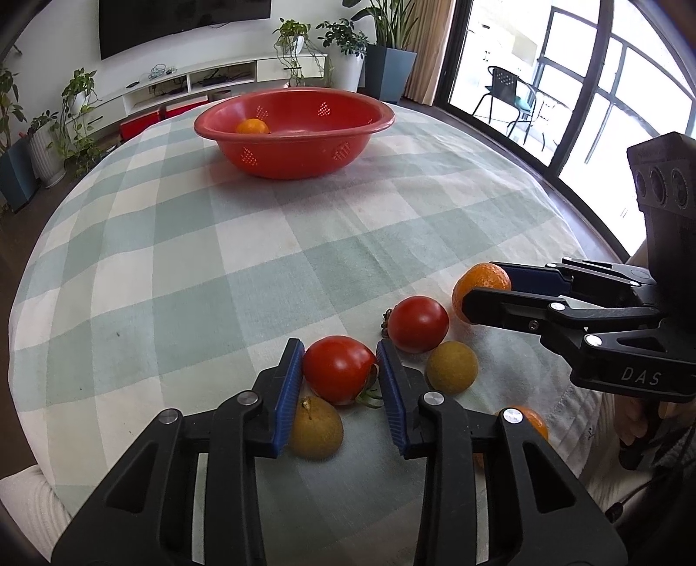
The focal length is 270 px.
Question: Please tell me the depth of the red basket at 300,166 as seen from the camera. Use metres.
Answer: 0.206 metres.

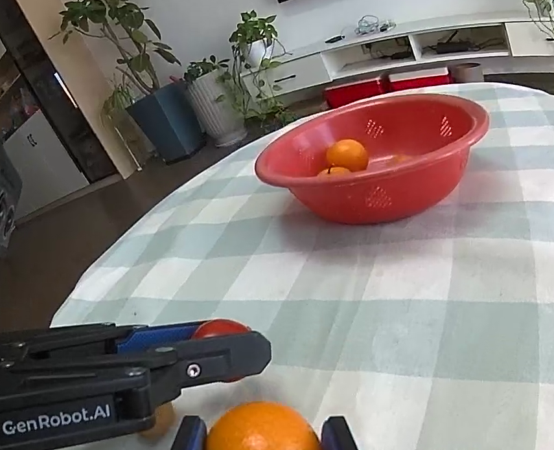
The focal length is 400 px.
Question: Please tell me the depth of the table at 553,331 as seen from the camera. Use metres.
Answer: 0.155 metres.

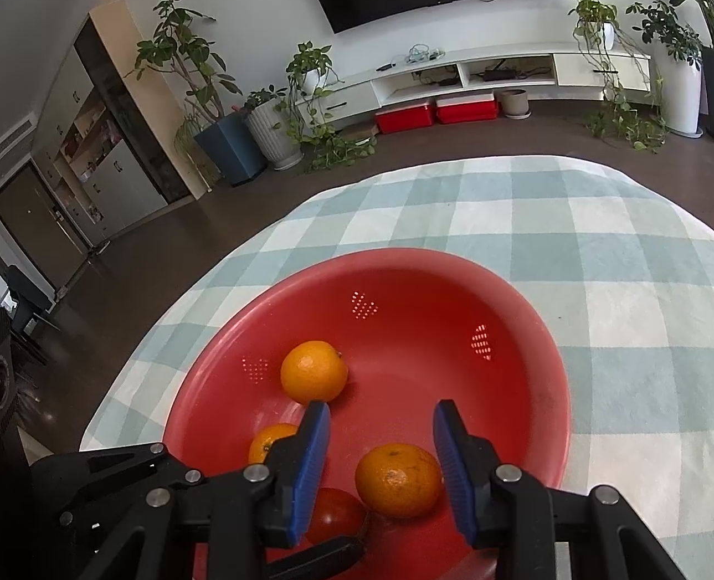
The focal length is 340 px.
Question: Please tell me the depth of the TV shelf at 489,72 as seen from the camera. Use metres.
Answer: 1.484 metres.

